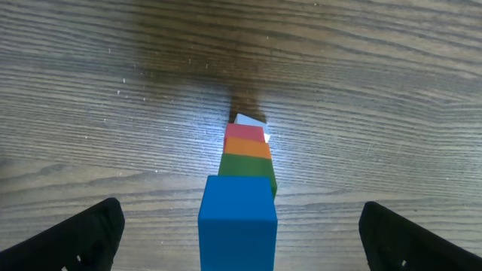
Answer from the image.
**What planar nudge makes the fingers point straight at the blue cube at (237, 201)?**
left 0.1 cm, up 0.9 cm

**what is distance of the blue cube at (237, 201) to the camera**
9.3 cm

